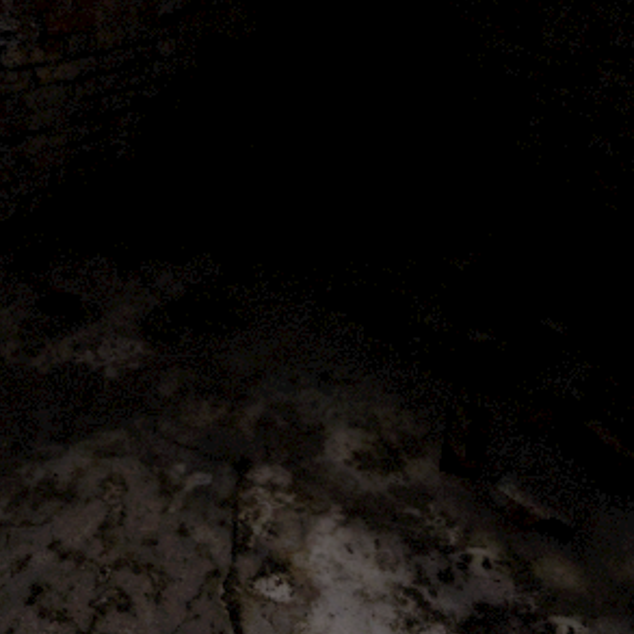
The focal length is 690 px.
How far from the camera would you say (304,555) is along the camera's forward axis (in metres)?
2.04

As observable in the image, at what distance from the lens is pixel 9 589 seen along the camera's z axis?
69.7 inches

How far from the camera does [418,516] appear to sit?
224cm

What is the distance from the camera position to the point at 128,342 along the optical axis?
2.68 metres

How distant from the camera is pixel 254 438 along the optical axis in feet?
7.83

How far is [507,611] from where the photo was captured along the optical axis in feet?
6.62

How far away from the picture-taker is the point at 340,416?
8.34 ft

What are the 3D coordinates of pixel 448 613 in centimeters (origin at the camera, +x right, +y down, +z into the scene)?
(36, 85, 198)

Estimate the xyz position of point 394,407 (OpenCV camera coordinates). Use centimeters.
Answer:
(27, 35, 263)

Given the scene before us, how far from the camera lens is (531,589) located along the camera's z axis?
2091 millimetres

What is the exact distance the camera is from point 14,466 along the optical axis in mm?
2105

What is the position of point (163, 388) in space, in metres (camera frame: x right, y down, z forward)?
(-0.58, 0.28, 2.51)
